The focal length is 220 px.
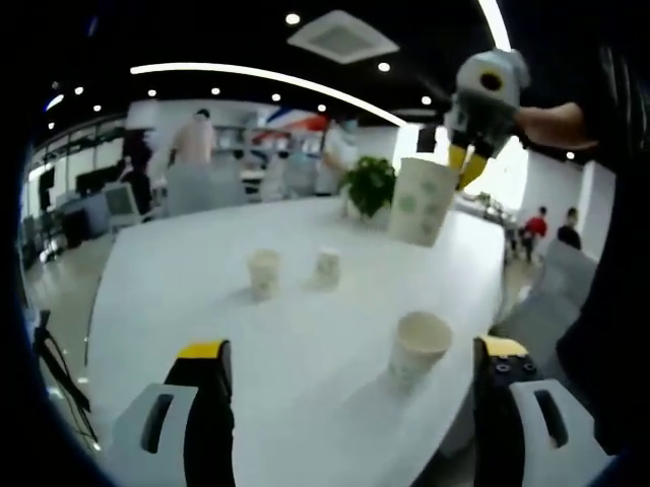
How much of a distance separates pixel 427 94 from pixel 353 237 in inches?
170.19

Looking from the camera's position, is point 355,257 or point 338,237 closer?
point 355,257

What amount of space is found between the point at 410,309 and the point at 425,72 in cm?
388.1

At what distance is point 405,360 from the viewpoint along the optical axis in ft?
0.760

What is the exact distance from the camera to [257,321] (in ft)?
1.132

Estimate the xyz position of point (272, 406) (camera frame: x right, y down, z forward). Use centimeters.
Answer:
(-9.2, 19.4, 20.5)

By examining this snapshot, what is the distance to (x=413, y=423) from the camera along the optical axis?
0.200 m

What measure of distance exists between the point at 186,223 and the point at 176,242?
0.730 ft

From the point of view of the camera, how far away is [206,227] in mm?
717

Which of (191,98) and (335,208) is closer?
(335,208)

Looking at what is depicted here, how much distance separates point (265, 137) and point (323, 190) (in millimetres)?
4138

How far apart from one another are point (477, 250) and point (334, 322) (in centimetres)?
82.3

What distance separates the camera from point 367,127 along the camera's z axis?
6.070m

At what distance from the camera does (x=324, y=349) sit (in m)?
0.313

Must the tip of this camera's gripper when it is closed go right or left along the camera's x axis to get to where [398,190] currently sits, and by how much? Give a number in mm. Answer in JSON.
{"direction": "right", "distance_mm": 54}

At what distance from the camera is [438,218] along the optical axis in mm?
199

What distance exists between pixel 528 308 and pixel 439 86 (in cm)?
424.9

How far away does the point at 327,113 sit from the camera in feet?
18.051

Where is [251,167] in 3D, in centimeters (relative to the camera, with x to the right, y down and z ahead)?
(-231.5, -198.2, 460.0)

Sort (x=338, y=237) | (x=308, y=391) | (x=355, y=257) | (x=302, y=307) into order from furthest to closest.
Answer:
1. (x=338, y=237)
2. (x=355, y=257)
3. (x=302, y=307)
4. (x=308, y=391)

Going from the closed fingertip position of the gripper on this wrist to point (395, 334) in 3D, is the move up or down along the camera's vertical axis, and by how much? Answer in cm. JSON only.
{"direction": "down", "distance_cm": 5.2}

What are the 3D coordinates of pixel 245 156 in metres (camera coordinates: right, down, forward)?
(-2.422, -2.215, 4.394)

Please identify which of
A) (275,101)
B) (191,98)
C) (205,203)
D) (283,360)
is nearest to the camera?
(283,360)

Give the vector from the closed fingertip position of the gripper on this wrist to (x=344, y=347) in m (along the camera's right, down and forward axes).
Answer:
(-0.001, 0.106, 0.199)

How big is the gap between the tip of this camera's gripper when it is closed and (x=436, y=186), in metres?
0.152

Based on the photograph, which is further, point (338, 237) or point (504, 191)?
point (504, 191)

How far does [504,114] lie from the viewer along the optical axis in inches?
6.44
